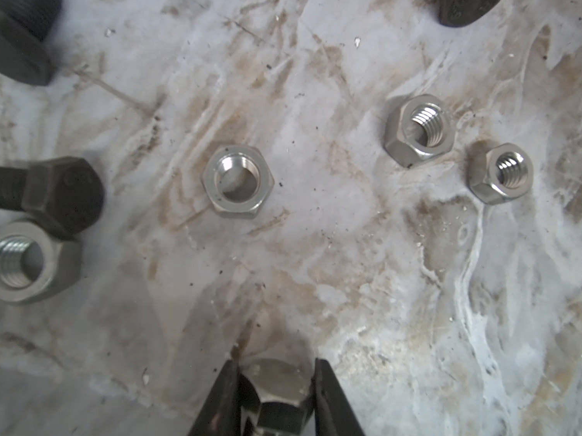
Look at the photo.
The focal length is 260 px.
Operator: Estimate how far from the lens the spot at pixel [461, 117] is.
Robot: About 0.12 metres
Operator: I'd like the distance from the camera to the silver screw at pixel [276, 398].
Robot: About 0.07 metres
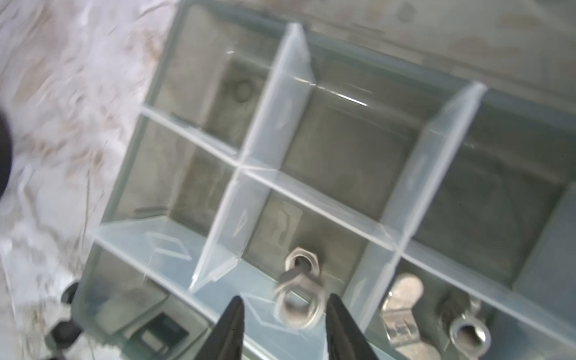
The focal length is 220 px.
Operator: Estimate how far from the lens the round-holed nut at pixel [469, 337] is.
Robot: About 0.11 metres
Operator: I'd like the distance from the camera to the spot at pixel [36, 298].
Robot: About 0.22 metres
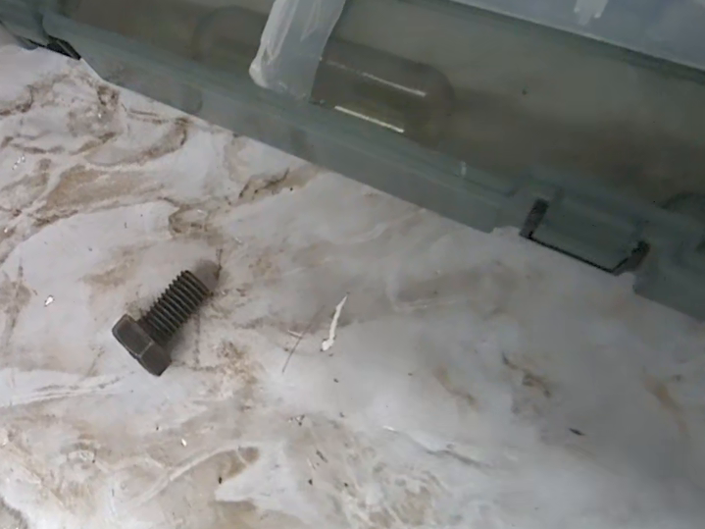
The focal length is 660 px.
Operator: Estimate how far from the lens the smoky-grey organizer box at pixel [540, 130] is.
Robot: About 0.24 metres
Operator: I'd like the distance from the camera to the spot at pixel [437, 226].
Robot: About 0.23 metres
